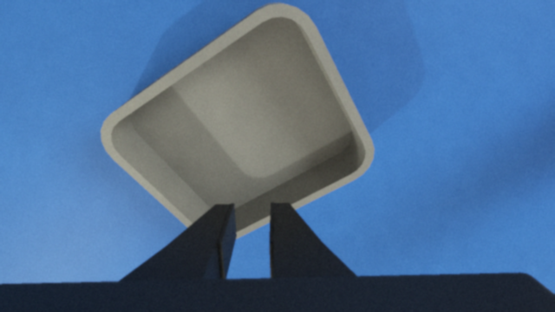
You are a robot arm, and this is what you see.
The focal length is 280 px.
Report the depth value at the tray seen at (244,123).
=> 16.7 cm
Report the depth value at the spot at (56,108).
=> 15.9 cm
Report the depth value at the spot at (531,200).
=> 21.5 cm
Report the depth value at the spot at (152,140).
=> 16.9 cm
